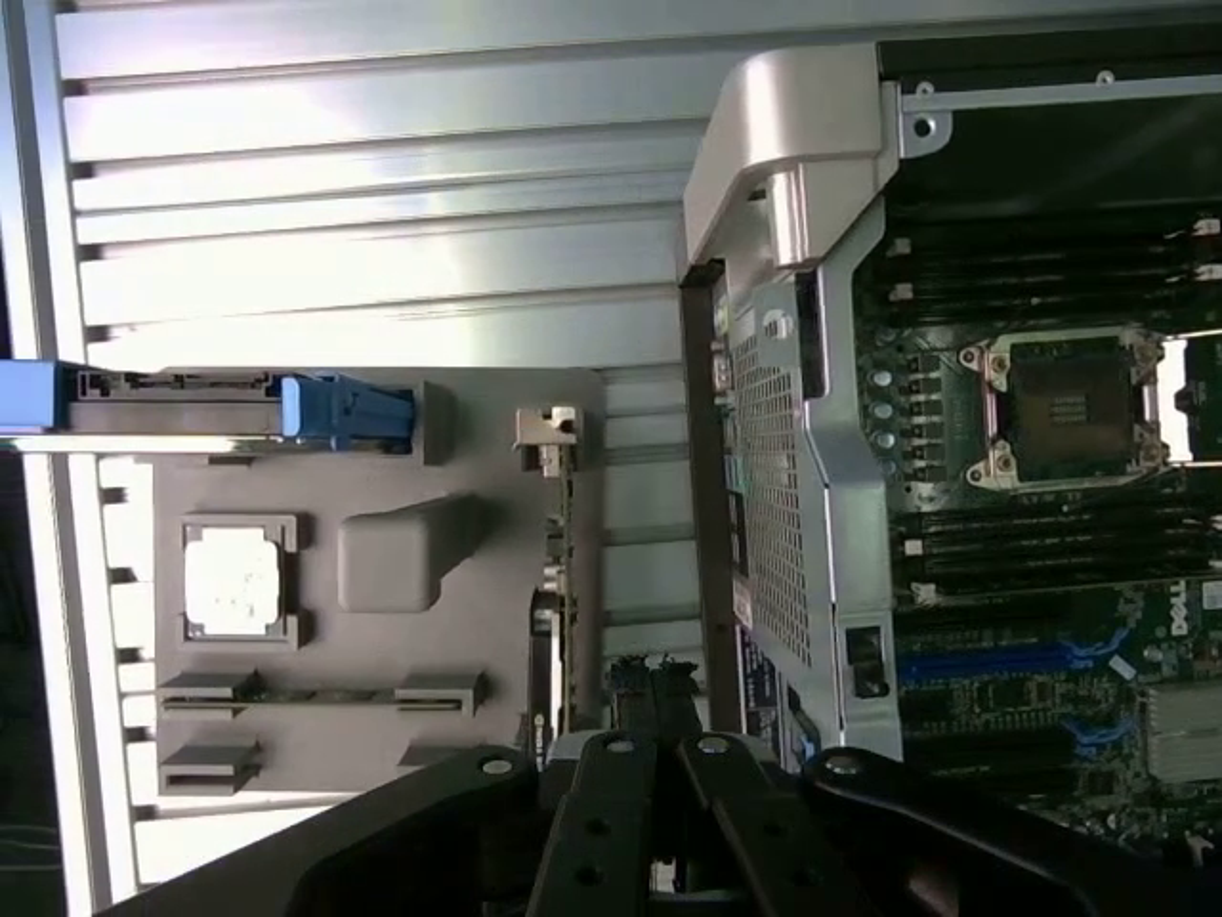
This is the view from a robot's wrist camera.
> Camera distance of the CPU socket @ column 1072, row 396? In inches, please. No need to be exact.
around 14 inches
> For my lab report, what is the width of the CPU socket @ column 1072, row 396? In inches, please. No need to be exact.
around 3 inches
